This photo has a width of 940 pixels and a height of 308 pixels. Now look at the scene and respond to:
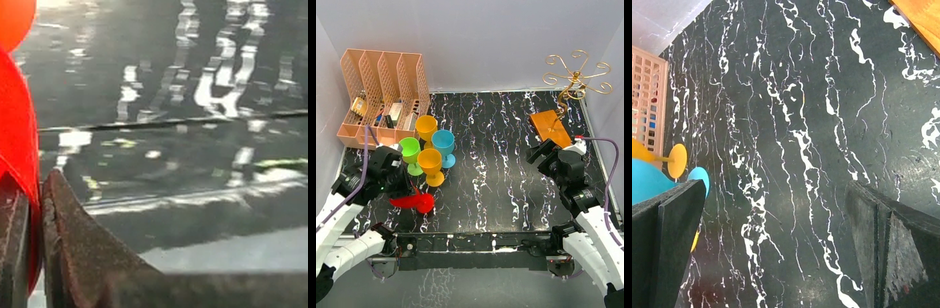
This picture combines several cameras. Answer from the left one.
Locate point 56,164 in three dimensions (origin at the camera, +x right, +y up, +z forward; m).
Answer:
(-0.069, -0.008, 0.378)

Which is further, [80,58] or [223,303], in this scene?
[80,58]

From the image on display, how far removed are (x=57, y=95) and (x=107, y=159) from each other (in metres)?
0.072

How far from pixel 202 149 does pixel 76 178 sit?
0.109 meters

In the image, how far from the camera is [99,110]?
1.216 ft

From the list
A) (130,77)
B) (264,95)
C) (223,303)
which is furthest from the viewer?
(264,95)

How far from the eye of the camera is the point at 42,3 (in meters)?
0.311

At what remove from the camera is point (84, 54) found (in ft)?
1.127

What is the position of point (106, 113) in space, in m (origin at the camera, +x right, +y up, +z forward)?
(-0.033, 0.029, 0.375)

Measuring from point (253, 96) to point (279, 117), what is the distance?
4.0 cm

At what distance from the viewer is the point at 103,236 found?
0.093 meters

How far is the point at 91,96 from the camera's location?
14.25 inches

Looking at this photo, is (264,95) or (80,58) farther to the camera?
(264,95)

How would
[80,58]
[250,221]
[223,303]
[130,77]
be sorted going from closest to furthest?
[223,303]
[80,58]
[130,77]
[250,221]

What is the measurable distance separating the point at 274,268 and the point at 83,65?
12.66 inches

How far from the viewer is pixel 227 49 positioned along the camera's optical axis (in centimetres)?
40.2

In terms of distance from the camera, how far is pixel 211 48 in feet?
1.291

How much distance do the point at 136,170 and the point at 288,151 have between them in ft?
0.492

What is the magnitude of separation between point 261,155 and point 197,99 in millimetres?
98

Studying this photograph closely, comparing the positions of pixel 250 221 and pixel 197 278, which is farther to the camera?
pixel 250 221

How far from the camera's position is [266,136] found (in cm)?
47.0

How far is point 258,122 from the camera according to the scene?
1.504 ft

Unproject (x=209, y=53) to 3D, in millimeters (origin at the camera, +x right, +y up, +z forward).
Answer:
(39, 73, 396)
